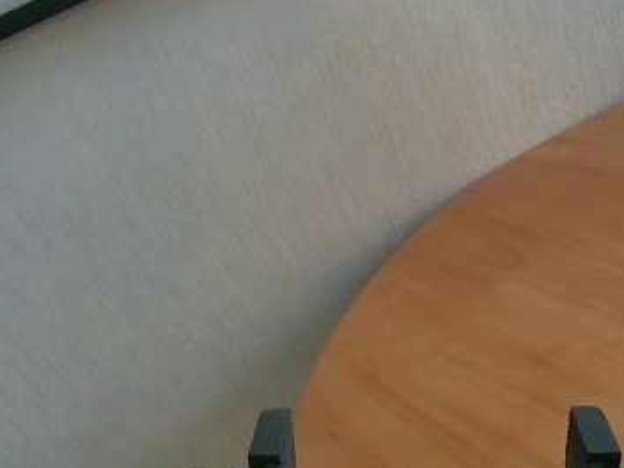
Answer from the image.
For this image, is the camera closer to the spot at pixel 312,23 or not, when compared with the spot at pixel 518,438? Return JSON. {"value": false}
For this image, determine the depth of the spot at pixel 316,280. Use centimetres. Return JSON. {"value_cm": 54.6}
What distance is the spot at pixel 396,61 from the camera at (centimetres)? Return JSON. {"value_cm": 50.0}
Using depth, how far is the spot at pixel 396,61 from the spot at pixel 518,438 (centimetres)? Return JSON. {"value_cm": 28.7}
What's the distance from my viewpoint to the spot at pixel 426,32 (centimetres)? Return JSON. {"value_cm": 49.7}
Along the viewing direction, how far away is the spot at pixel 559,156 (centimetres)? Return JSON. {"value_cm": 52.3}
